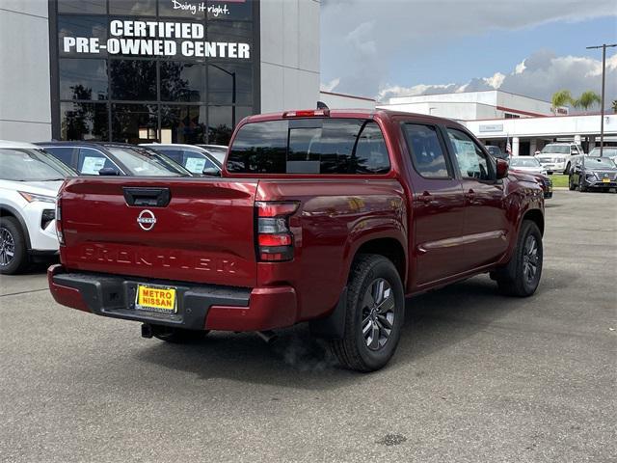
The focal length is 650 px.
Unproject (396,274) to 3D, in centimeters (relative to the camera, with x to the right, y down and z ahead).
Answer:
(64, 31, 471)

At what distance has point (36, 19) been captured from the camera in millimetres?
19297

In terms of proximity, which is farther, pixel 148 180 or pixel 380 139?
pixel 380 139

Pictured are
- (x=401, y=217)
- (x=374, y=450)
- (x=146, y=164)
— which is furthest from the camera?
(x=146, y=164)

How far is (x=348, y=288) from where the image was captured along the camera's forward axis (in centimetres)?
431

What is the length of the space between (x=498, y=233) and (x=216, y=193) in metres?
3.48

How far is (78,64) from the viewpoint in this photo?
20.1 m

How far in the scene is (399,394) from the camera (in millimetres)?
4125

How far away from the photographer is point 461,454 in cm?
329

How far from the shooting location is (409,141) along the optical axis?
5207 millimetres

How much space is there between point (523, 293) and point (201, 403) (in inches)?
164

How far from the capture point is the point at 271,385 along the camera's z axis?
4.33 m

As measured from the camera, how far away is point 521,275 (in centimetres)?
682

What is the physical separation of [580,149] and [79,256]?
4562 cm

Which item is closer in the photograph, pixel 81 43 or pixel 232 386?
pixel 232 386

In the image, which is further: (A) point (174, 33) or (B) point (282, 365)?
(A) point (174, 33)

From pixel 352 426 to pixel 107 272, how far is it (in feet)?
6.28

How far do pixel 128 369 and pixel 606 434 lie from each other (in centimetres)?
312

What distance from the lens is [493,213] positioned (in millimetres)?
6207

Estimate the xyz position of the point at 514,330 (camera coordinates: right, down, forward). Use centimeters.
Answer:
(178, 85, 566)

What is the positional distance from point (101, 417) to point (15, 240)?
16.7 ft

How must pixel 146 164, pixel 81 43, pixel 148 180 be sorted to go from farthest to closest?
pixel 81 43 → pixel 146 164 → pixel 148 180

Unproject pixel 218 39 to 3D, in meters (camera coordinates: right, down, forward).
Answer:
(-2.94, -6.27, 21.33)
